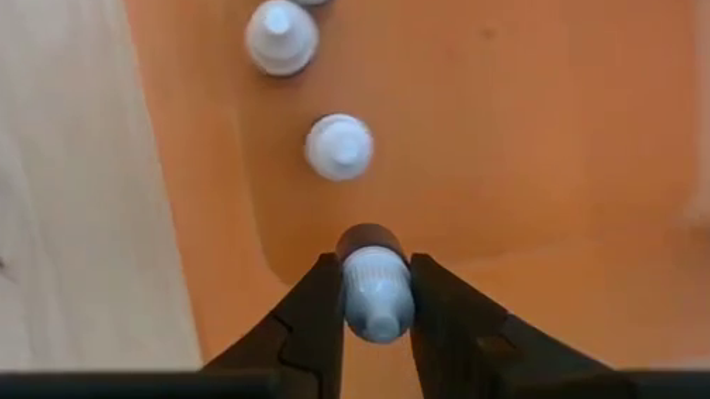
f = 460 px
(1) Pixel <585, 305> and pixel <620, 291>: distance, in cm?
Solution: 1.5 cm
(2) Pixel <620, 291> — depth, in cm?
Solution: 17.9 cm
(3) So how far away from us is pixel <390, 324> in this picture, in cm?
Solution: 9.0 cm
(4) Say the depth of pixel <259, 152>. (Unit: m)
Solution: 0.151 m
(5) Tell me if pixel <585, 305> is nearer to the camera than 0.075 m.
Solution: no
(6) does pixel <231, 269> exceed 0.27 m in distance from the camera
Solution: no
